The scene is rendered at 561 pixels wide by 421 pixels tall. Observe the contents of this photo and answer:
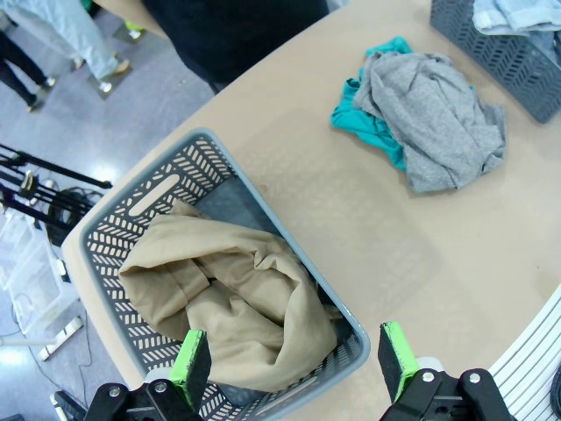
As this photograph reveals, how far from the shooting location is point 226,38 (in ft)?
1.744

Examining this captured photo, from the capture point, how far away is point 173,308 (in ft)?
1.182

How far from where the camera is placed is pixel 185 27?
19.42 inches

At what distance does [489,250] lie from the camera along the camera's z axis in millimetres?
363

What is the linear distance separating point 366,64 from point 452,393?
437 mm

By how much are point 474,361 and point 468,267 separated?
0.130 m

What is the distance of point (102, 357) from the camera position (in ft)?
4.416

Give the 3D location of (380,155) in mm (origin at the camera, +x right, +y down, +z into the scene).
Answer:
(140, -80, 424)

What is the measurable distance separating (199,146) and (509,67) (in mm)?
471

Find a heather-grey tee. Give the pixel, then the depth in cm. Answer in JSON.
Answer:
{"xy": [435, 115], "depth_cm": 35.8}

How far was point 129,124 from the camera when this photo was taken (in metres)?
1.629

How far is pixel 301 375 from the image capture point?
0.321 metres

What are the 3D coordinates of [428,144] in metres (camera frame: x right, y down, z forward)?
(0.178, -0.083, 0.348)

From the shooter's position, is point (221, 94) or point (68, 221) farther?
point (68, 221)

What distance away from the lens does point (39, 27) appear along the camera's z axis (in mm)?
1403

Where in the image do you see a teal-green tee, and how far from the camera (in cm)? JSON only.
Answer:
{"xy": [366, 124], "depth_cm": 40.2}

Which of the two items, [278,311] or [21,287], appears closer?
[278,311]

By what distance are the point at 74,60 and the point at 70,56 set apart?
55mm

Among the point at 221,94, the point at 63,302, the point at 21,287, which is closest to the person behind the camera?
the point at 221,94
